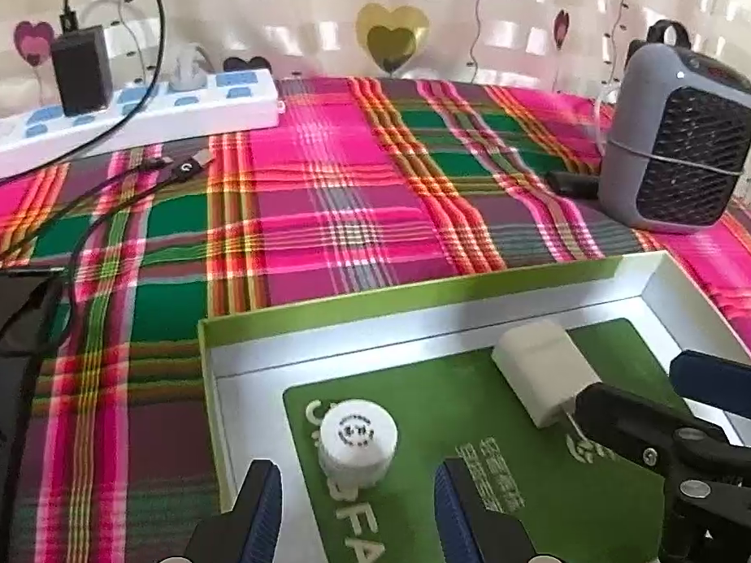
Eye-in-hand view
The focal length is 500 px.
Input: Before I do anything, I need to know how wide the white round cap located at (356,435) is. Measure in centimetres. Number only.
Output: 2.6
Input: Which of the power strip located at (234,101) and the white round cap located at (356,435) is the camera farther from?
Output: power strip
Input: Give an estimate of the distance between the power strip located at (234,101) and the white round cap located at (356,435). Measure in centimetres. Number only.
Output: 28.2
